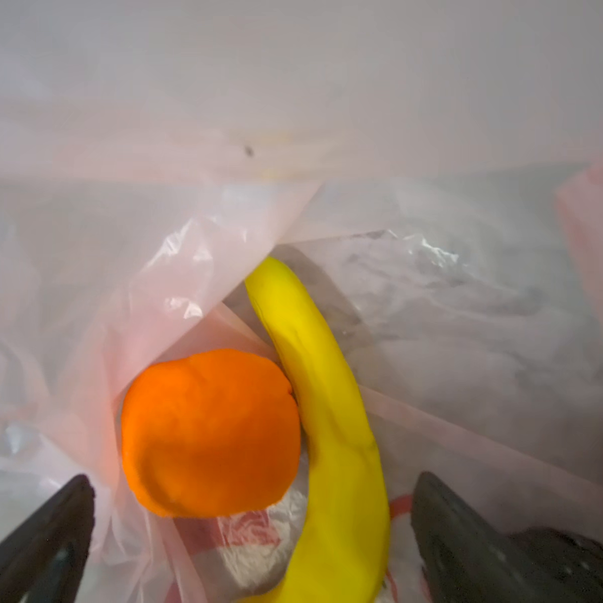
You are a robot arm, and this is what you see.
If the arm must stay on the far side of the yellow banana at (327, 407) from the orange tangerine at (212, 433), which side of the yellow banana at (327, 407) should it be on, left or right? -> Right.
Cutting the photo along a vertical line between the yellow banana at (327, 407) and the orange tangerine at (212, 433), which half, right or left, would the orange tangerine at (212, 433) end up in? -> Left.
